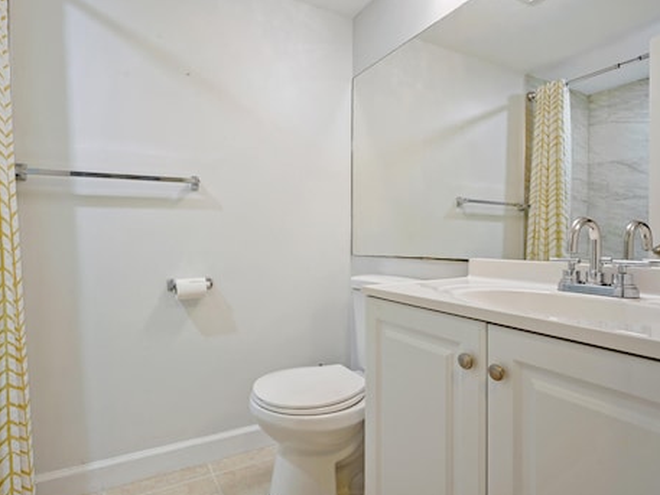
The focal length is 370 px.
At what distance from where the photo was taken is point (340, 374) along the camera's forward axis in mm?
1437

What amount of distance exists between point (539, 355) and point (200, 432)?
1.39 meters

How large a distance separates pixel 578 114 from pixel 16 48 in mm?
1867

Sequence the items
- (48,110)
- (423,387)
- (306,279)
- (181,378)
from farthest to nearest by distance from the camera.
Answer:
(306,279) → (181,378) → (48,110) → (423,387)

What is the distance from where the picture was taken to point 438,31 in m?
1.52

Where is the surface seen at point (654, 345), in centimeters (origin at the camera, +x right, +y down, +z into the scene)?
(46, 14, 58)

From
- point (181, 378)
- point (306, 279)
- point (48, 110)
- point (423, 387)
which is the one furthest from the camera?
point (306, 279)

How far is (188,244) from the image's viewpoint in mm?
1495

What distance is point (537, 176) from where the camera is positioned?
4.18 ft

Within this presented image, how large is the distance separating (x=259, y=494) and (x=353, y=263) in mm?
1079

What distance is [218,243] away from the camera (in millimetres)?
1561

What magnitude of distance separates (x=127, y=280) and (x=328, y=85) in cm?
133

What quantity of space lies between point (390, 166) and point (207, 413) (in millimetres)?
1389

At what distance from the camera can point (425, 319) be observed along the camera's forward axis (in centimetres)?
92

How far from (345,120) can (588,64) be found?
40.6 inches

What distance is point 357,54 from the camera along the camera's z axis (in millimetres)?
1899

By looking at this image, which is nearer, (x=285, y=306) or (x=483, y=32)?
(x=483, y=32)

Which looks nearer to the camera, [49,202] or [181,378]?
[49,202]

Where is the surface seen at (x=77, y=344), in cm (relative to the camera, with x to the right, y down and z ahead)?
(-95, 36, 129)

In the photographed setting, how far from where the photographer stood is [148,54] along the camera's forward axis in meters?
1.38

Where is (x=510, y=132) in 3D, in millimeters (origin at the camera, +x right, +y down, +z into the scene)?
(617, -405, 1335)

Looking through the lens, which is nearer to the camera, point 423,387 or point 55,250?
point 423,387

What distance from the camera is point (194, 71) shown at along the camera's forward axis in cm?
148
